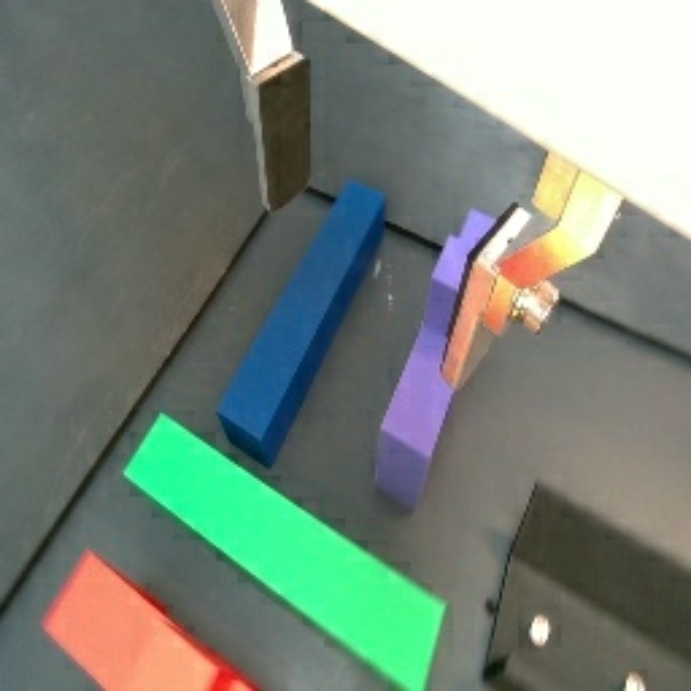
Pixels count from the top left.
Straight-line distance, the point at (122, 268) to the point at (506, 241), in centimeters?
29.2 cm.
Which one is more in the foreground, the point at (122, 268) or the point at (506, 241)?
The point at (506, 241).
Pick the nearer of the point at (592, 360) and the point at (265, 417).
The point at (265, 417).
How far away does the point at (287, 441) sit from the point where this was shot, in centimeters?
31.0 cm.
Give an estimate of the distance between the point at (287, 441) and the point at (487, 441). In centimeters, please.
14.5 cm.
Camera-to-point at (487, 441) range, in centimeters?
30.5 cm.
